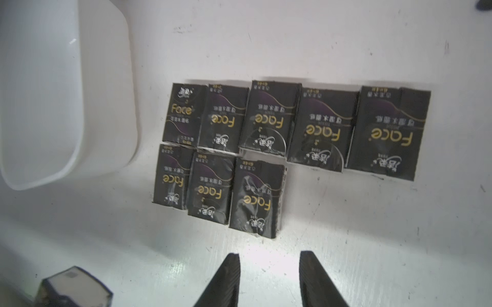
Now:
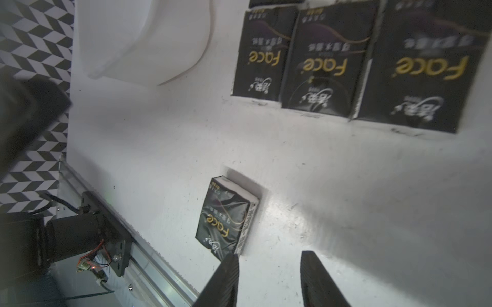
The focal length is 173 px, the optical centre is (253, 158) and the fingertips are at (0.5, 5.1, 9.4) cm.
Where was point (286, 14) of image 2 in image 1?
[186, 152]
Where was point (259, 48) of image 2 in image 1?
[170, 173]
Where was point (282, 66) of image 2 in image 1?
[184, 187]
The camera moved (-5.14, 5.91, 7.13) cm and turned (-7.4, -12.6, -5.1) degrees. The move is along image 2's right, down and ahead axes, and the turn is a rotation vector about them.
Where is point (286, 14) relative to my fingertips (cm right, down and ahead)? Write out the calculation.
In image 1: (186, 152)
Lens distortion: small
Corrected for the turn = (186, 152) rotated by (7.4, 12.6, 5.1) degrees = (228, 126)
Shift in y = 126 - 14 = 112 px
Pixels from centre = 126 - 158 = -32 px
Depth = (focal length × move down - pixels from centre × move ahead) / shift = (173 × 5.91 - (-32) × 7.13) / 112 = (1022.43 - (-228.16)) / 112 = 1250.59 / 112 = 11.2 cm
Right of the camera ≈ 2.1 cm
Down from the camera ≈ -8.8 cm
Offset = (right, down, depth) - fingertips = (2.1, -8.8, 11.2) - (0.5, 5.1, 9.4) = (1.6, -13.9, 1.8) cm
Would closing now pinch that exact spot? no
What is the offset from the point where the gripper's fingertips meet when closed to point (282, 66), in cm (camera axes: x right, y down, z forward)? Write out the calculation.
In image 1: (184, 187)
Lens distortion: small
Corrected for the turn = (184, 187) rotated by (7.4, 12.6, 5.1) degrees = (225, 159)
Shift in y = 159 - 66 = 93 px
Pixels from centre = 159 - 158 = 1 px
Depth = (focal length × move down - pixels from centre × move ahead) / shift = (173 × 5.91 - 1 × 7.13) / 93 = (1022.43 - 7.13) / 93 = 1015.3 / 93 = 10.9 cm
Right of the camera ≈ 1.8 cm
Down from the camera ≈ -5.5 cm
Offset = (right, down, depth) - fingertips = (1.8, -5.5, 10.9) - (0.5, 5.1, 9.4) = (1.3, -10.6, 1.5) cm
Would closing now pinch that exact spot? no
